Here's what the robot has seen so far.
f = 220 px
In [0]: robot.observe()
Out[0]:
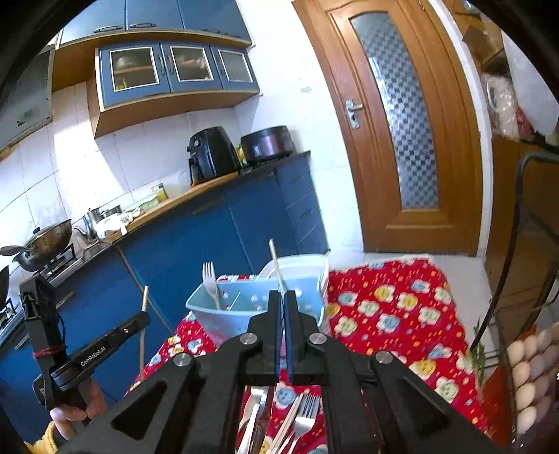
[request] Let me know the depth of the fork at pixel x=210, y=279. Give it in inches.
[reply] Approximately 12.6 in.
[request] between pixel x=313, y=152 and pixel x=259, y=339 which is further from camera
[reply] Pixel x=313, y=152 is deeper.
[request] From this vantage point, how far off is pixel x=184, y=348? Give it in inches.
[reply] Roughly 14.9 in from the viewpoint.
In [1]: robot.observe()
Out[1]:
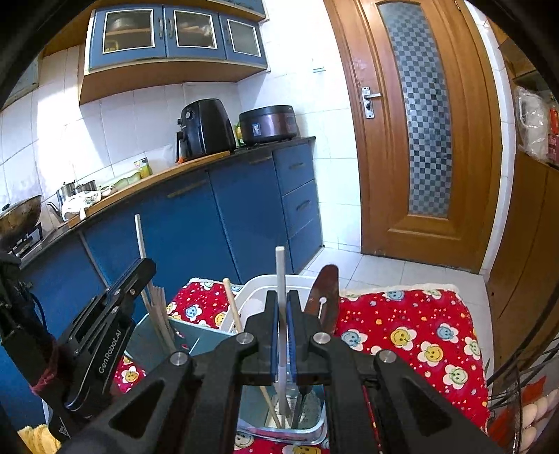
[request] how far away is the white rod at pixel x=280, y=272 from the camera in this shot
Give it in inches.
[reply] Depth: 4.2 in.
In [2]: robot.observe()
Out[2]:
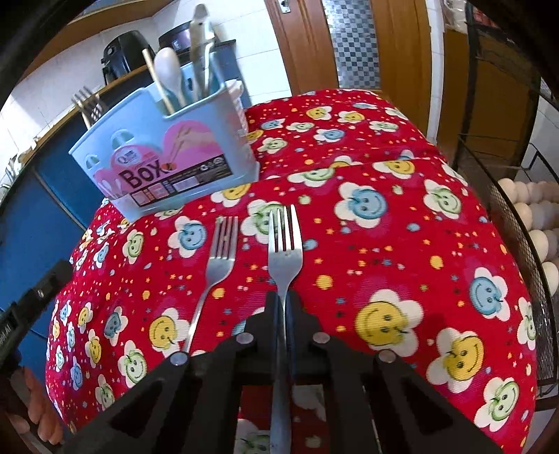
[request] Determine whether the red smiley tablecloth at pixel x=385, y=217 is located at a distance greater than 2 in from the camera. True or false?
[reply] True
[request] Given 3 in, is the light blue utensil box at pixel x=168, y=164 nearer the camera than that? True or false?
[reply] False
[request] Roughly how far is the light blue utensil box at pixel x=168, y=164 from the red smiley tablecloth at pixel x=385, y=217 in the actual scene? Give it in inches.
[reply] The distance is about 7.3 in.
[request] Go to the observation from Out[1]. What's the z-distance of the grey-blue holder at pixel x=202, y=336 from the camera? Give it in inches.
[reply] It's about 7.0 in away.
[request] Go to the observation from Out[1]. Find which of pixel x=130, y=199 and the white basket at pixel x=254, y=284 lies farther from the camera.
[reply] It's pixel x=130, y=199.
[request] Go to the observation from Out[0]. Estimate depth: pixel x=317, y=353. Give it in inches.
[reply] Estimated at 2.8 in.
